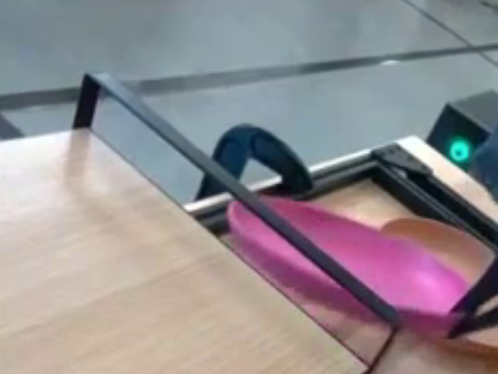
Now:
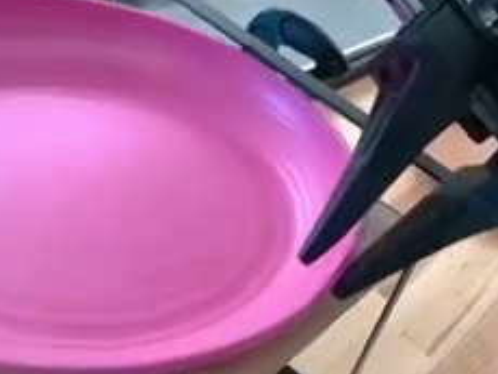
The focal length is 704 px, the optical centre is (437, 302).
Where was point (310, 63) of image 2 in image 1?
[276, 178]
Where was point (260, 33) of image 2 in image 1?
[233, 151]
